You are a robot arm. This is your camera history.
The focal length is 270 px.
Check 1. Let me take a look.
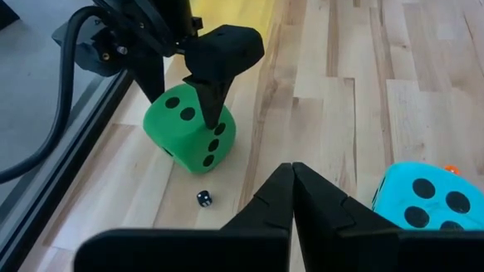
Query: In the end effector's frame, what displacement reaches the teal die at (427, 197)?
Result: 0.117 meters to the right, 0.071 meters down, 0.084 meters forward
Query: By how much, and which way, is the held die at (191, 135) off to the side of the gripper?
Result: 0.090 meters to the left
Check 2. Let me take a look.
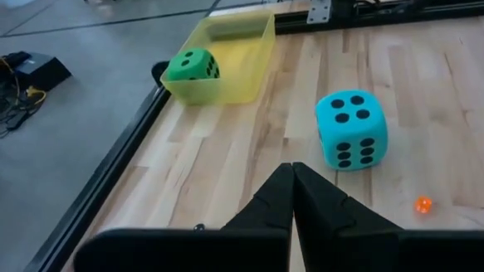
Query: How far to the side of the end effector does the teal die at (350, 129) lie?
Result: 0.087 meters to the right
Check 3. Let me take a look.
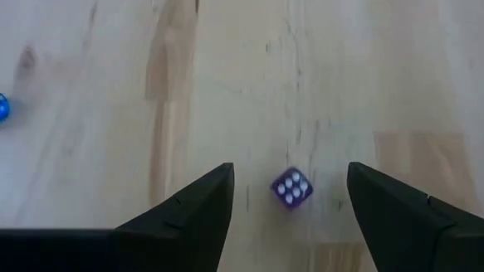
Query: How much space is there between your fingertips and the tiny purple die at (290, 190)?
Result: About 0.009 meters
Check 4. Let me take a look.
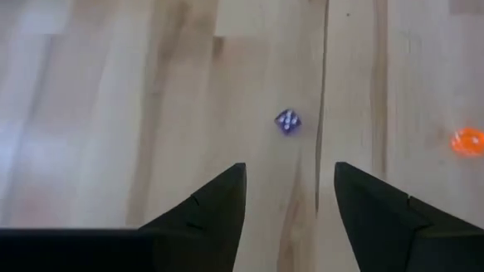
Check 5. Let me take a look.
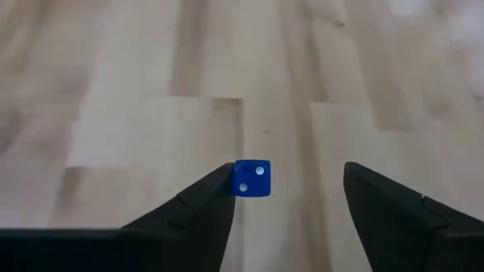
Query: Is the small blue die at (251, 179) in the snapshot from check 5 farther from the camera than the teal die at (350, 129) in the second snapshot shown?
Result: No
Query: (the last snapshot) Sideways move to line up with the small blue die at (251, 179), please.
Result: 0.016 meters to the left
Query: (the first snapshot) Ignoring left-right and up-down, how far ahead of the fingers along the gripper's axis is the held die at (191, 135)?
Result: About 0.163 meters
